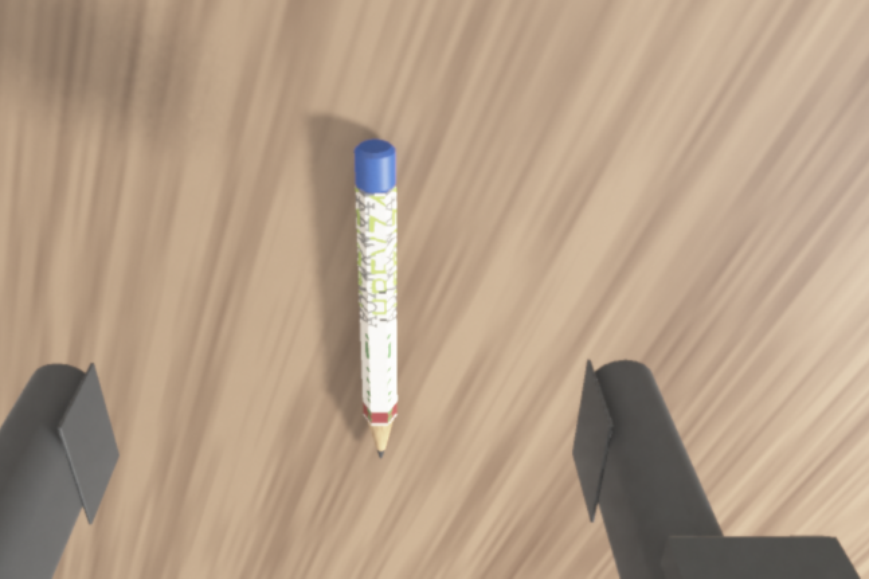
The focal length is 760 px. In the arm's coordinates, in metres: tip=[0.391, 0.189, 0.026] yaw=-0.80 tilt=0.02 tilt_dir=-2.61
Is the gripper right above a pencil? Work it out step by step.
Pencil: pixel (378, 282)
Where the gripper would land: (356, 241)
Error right in the image ≈ 0.005 m
Error up in the image ≈ -0.006 m
Image right, in the arm's axes = (cos(yaw), sin(yaw)) = (cos(-0.80), sin(-0.80)) = (0.697, -0.717)
Image up, in the arm's axes = (-sin(yaw), cos(yaw)) = (0.717, 0.697)
Move = error right × image right + error up × image up = 0.005 × (0.697, -0.717) + (-0.006) × (0.717, 0.697) = (-0.001, -0.008) m
New position = tip + move = (0.391, 0.189) + (-0.001, -0.008) = (0.390, 0.181) m
Length of the move = √((-0.001)² + (-0.008)²) = 0.008 m
Lined up (within 0.02 m)? 0.008 < 0.02, so yes
